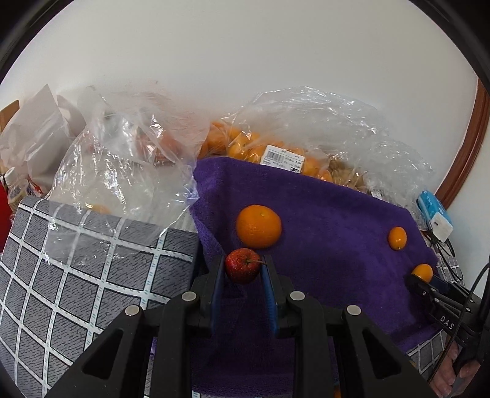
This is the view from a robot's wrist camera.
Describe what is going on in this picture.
A black gripper is holding a small round fruit above a purple cloth-like container that has a few orange fruits in it. Clear plastic bags, some with more orange fruit inside, sit behind it on a table with a dark checked cloth. A person's hand and another black device are visible at the right edge.
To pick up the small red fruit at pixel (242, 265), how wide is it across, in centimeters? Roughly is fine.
2 cm
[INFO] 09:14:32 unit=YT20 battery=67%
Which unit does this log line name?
The log line names unit YT20.
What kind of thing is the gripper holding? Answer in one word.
Fruit
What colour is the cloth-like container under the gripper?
It is purple.
